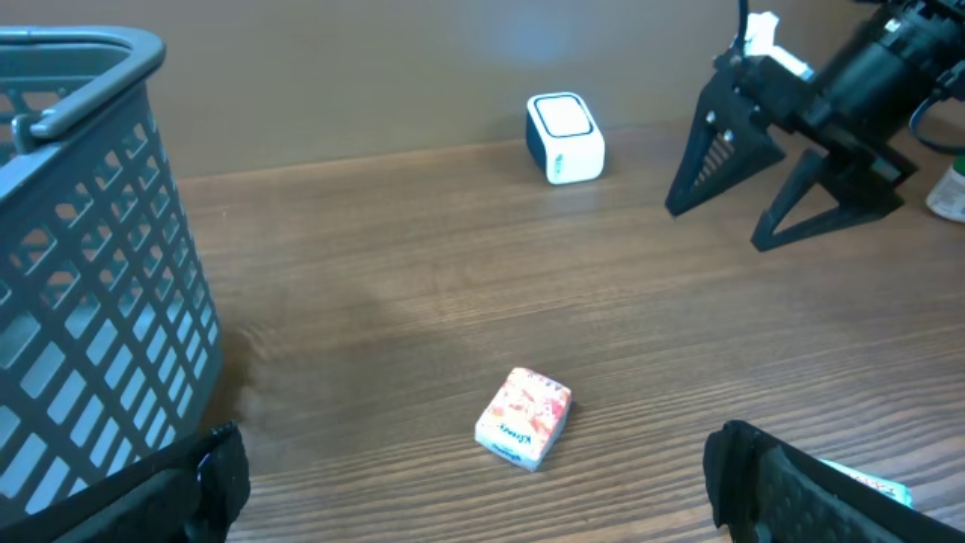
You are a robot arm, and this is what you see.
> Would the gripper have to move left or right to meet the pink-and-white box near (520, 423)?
Right.
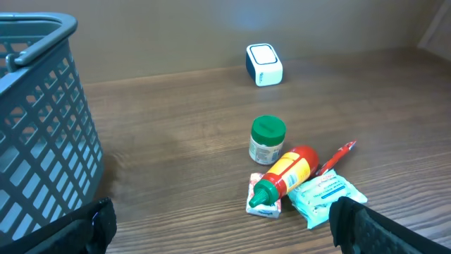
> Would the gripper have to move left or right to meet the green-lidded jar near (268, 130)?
Right.
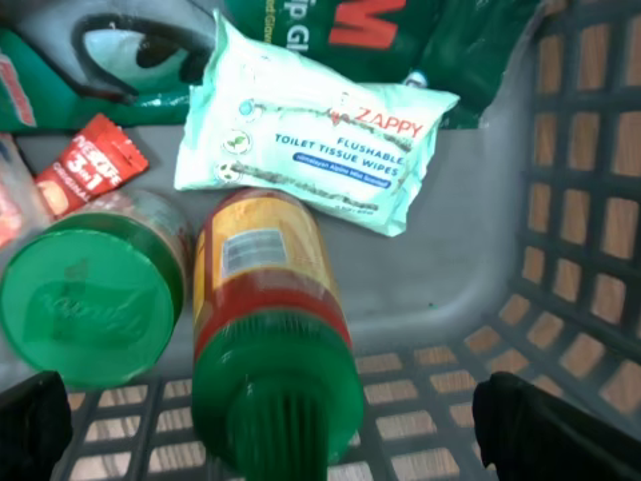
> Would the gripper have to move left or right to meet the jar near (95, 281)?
Left.
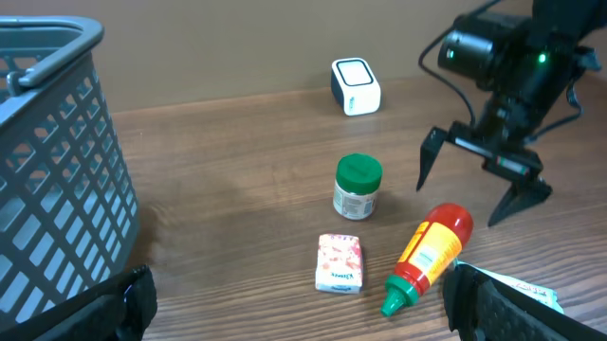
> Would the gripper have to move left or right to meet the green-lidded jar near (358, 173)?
Right.
